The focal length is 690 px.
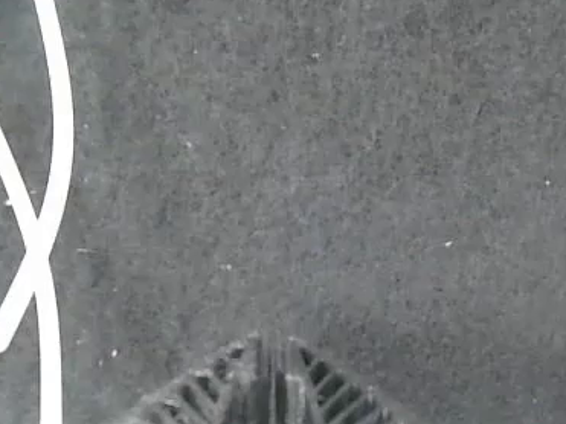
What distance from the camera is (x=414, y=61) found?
0.575 feet

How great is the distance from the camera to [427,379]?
0.168 meters

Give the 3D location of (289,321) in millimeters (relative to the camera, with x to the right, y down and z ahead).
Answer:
(1, 27, 171)

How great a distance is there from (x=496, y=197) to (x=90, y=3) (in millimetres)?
113

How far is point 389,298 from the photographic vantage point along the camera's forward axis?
0.559 feet

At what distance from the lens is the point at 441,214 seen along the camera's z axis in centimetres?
17.2

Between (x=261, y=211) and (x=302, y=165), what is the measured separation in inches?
0.61

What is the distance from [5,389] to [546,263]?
0.450ft

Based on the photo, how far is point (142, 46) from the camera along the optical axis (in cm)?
18.0

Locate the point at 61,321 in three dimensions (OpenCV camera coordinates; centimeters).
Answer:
(-5.5, 2.7, 17.3)

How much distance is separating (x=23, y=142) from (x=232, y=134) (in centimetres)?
5.2

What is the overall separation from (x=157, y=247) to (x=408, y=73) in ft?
0.251

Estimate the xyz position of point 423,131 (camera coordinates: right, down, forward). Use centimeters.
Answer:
(3.5, -2.0, 17.4)

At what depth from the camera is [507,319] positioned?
6.64 inches

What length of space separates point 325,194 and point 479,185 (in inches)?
1.52

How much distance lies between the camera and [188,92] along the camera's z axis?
0.583 ft

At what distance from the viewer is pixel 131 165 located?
6.95 inches

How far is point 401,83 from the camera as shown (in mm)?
175
